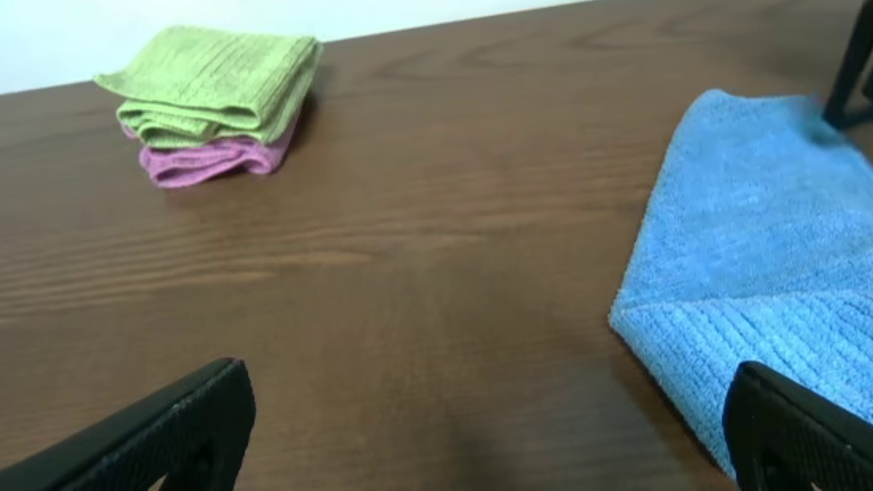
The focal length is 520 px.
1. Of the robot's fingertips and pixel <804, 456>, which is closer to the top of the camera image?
The robot's fingertips are nearer the top of the camera image than pixel <804, 456>.
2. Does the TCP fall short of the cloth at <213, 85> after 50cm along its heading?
No
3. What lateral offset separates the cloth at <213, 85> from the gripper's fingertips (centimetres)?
Around 20.7cm left.
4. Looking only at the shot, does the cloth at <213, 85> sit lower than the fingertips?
No.
